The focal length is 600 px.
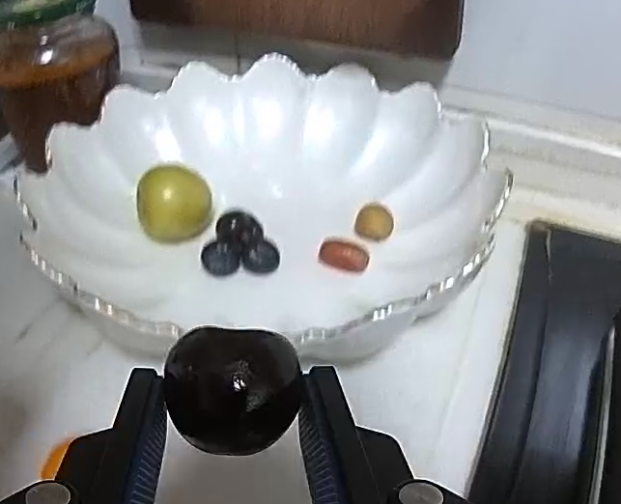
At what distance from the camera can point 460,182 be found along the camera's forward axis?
36.4 cm

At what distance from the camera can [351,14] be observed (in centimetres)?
38.6

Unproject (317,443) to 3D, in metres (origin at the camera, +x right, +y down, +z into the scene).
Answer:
(0.002, 0.034, 0.103)

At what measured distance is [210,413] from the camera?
111 mm

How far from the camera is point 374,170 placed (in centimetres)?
42.1

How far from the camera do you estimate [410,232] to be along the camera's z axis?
37.2cm

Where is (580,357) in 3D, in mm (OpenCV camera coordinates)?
(150, 58, 301)

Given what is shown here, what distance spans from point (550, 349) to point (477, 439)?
0.239 ft

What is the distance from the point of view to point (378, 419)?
281 millimetres

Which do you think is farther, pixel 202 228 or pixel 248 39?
pixel 248 39

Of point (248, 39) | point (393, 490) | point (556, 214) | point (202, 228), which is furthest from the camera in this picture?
point (248, 39)

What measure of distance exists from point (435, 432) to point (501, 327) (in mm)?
83

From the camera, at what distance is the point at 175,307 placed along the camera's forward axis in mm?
324

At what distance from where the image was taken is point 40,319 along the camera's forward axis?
33.0 cm

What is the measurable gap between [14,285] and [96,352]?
91 millimetres

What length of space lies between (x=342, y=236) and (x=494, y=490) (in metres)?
0.188

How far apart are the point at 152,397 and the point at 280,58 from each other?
14.86 inches

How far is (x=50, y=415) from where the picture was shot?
0.276 metres

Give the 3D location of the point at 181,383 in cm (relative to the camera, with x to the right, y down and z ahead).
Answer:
(-2.5, 2.6, 11.4)

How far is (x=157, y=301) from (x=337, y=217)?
0.133m

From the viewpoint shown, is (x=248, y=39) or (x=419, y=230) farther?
(x=248, y=39)

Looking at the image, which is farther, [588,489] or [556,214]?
[556,214]

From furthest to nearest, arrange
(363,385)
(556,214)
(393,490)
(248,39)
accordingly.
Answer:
1. (248,39)
2. (556,214)
3. (363,385)
4. (393,490)
